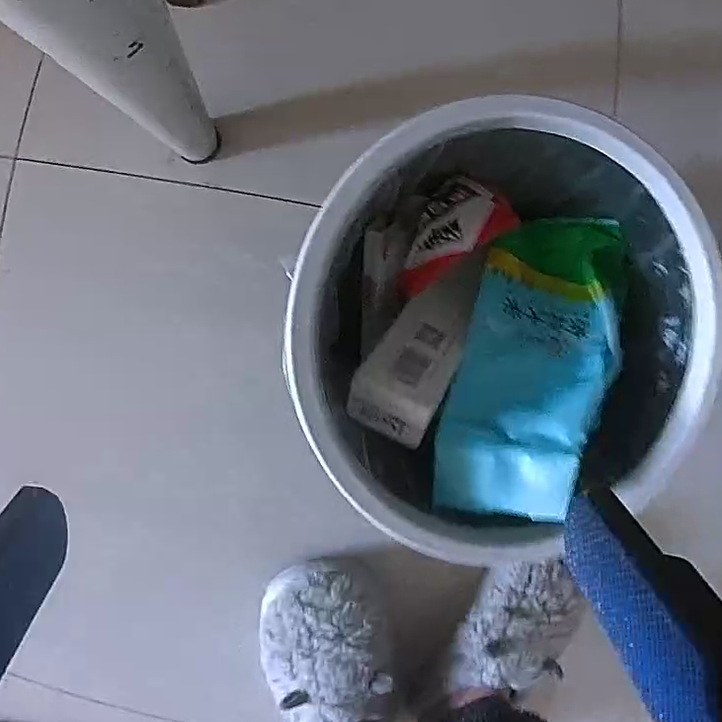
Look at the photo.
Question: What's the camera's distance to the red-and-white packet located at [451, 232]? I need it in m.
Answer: About 0.338 m.

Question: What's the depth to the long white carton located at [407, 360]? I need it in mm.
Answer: About 332 mm.

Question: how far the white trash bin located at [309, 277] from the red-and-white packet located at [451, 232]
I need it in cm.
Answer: About 9.0 cm.

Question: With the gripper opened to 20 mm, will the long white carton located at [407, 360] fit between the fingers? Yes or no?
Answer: No.

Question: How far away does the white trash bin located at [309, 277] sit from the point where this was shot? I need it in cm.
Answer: About 31.3 cm.

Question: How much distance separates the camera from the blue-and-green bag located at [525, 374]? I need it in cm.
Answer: About 31.7 cm.

